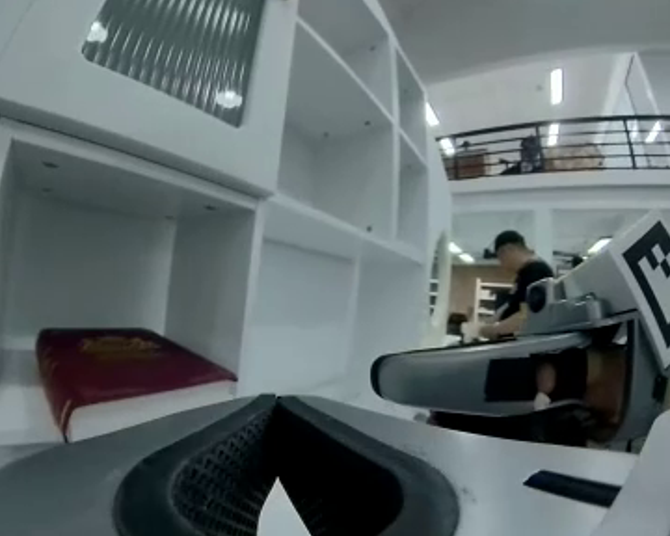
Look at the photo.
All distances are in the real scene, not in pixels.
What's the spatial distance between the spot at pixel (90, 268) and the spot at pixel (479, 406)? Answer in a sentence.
The distance from the spot at pixel (90, 268) to the spot at pixel (479, 406) is 18.8 inches.
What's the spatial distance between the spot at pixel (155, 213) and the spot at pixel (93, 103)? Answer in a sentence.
The distance from the spot at pixel (155, 213) to the spot at pixel (93, 103) is 9.1 inches.
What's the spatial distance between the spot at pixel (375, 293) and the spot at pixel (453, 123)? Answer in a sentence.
The distance from the spot at pixel (375, 293) to the spot at pixel (453, 123) is 182.8 inches.
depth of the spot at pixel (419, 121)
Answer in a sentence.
Looking through the camera, the spot at pixel (419, 121) is about 36.0 inches away.
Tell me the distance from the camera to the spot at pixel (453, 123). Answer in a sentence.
The distance between the lens and the spot at pixel (453, 123) is 174.4 inches.
